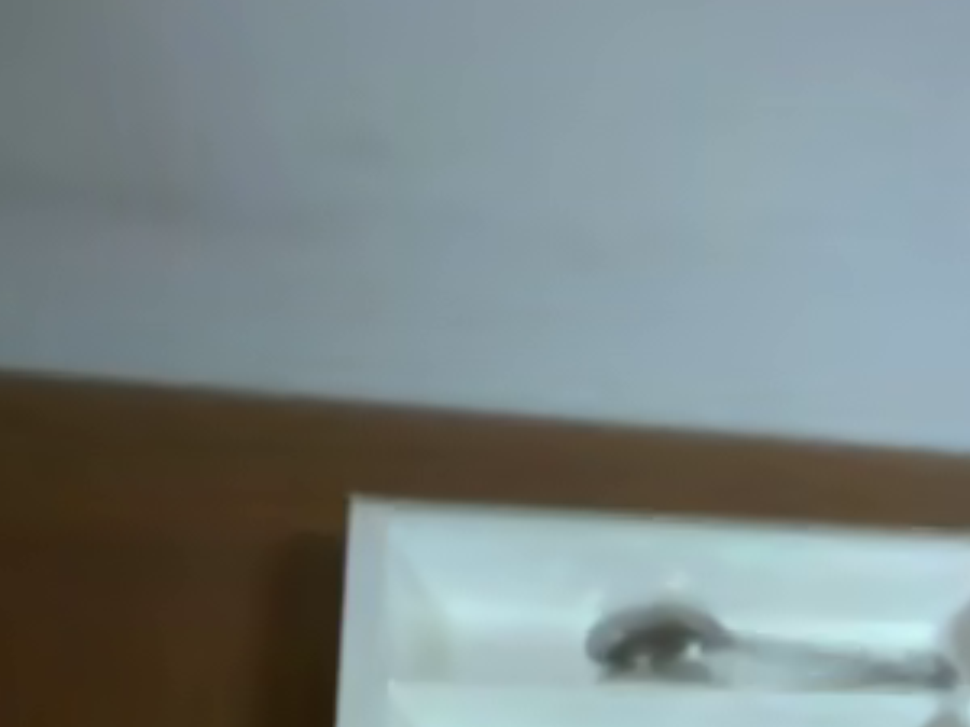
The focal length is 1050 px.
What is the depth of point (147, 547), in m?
0.54
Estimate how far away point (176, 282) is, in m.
0.65
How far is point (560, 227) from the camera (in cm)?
64.8
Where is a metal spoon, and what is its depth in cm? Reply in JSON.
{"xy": [661, 644], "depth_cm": 51.4}
